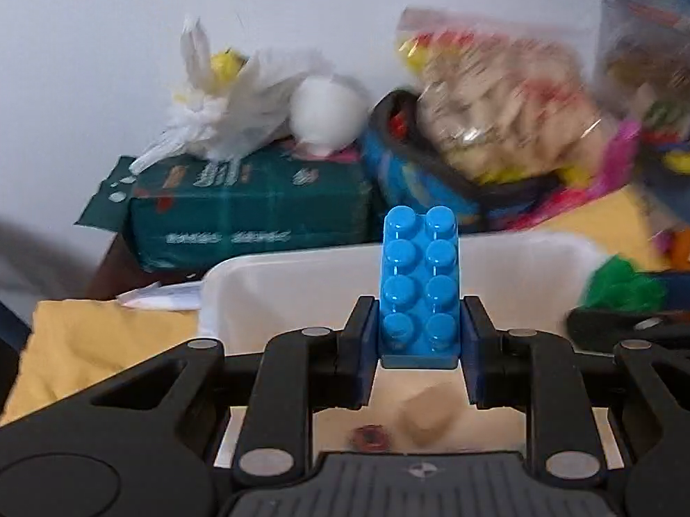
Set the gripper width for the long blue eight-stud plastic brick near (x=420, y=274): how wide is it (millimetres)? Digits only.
22
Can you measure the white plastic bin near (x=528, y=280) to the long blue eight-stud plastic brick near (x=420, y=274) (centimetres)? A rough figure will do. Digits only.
26
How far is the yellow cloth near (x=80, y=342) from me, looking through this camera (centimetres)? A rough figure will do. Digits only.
35
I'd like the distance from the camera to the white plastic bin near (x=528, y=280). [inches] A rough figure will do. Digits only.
15
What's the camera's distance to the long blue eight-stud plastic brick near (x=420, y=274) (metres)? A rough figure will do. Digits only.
0.15
